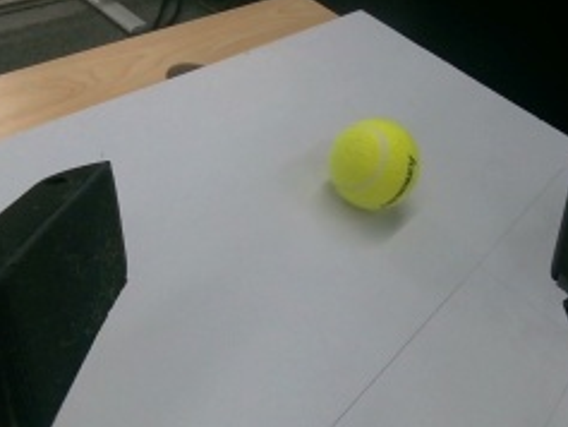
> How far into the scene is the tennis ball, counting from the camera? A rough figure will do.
about 36 cm
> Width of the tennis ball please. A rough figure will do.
about 6 cm
